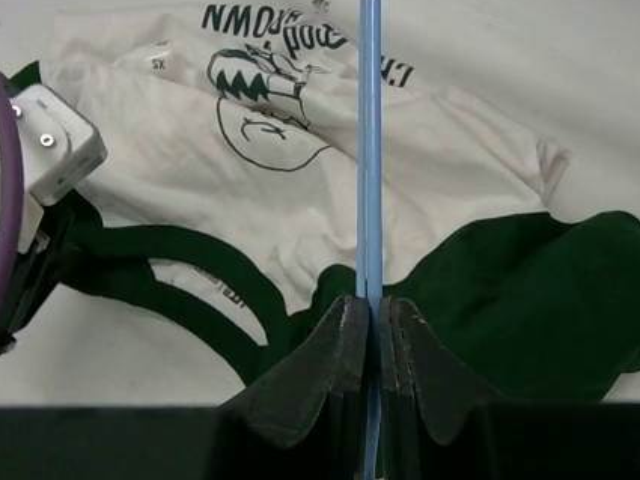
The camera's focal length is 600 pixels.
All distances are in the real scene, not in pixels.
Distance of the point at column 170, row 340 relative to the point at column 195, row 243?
72 mm

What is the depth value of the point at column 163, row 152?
441 mm

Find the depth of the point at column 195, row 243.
445 mm

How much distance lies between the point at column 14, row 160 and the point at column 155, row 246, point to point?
195 mm

